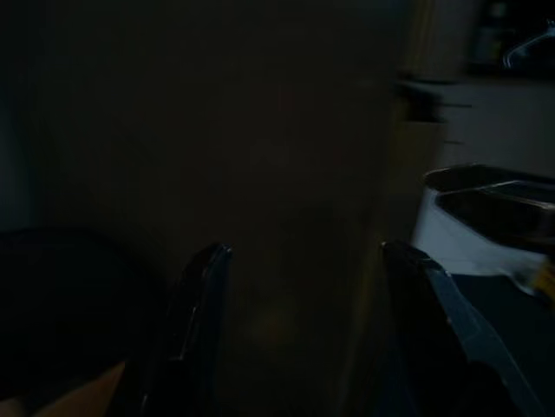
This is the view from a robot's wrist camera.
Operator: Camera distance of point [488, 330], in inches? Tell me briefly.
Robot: Point [488, 330] lies at roughly 2.7 inches from the camera.
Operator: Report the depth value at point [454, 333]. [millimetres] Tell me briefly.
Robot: Point [454, 333] lies at roughly 69 millimetres from the camera.
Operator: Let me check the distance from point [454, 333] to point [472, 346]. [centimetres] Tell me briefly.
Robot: The distance separating point [454, 333] and point [472, 346] is roughly 0.4 centimetres.
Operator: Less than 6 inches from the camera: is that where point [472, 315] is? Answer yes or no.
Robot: yes
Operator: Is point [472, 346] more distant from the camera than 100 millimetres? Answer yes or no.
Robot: no
